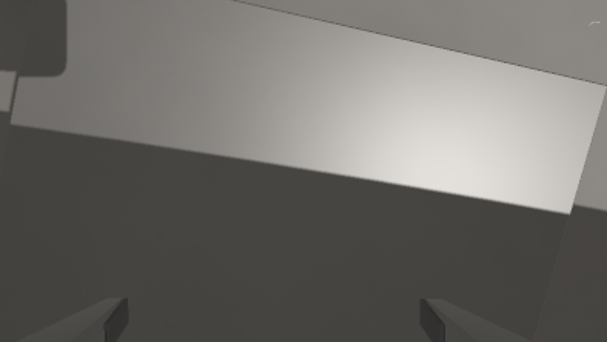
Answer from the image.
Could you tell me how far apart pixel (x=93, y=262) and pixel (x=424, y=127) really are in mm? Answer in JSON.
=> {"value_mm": 162}
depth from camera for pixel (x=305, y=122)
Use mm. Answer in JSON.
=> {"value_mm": 192}
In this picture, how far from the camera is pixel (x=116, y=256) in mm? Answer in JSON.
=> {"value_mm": 192}
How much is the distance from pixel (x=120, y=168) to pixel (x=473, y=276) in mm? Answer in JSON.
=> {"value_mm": 166}
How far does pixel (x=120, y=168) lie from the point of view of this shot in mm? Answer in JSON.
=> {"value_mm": 188}
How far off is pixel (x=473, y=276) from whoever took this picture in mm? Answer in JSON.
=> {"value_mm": 206}
